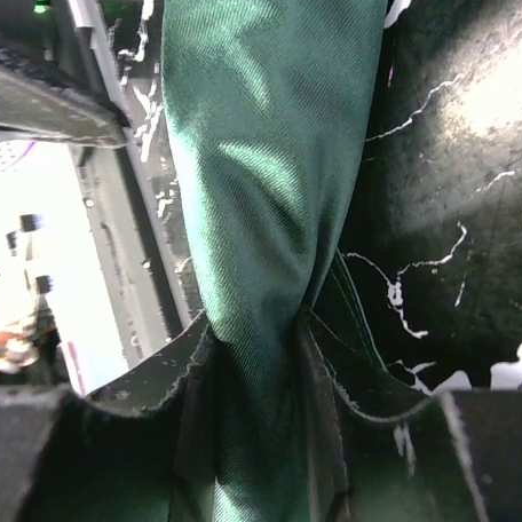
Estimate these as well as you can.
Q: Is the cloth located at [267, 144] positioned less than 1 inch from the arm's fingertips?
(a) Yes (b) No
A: (b) No
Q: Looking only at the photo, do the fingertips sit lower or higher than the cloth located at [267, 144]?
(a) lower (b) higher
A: (a) lower
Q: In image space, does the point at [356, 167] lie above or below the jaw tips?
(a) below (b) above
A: (b) above
